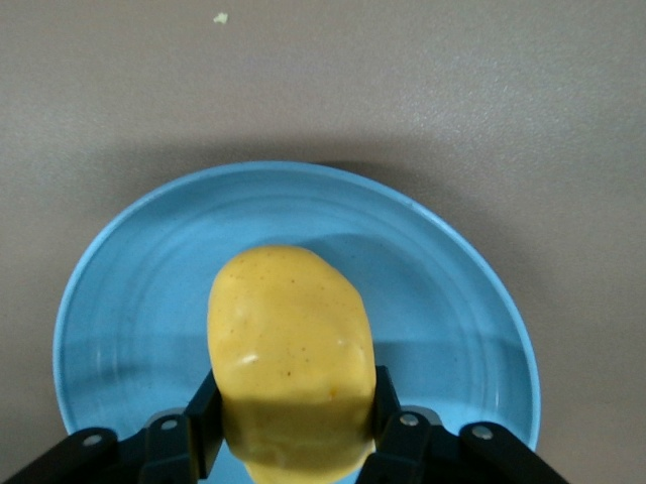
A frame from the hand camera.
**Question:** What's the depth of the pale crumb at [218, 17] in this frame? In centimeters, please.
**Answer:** around 14.8 centimeters

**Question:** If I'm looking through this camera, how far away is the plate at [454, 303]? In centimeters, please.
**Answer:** around 15.2 centimeters

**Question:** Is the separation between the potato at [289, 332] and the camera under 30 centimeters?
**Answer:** yes

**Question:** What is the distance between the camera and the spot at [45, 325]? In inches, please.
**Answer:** around 7.5 inches

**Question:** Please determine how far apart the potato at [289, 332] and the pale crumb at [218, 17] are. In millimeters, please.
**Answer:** around 121 millimeters

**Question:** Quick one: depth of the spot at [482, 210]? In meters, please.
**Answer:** around 0.153 meters

